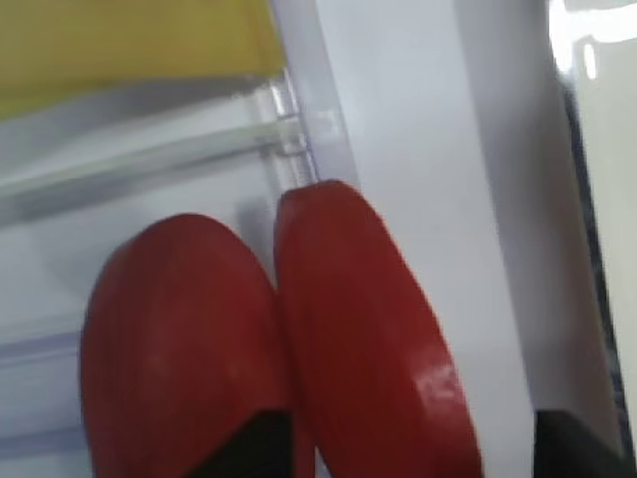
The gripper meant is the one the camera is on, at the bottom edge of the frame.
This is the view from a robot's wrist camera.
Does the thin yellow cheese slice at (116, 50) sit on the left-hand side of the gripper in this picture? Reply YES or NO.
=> YES
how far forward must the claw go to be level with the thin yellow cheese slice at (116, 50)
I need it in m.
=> 0.031
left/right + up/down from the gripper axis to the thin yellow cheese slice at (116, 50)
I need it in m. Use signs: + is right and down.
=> -0.054, -0.067
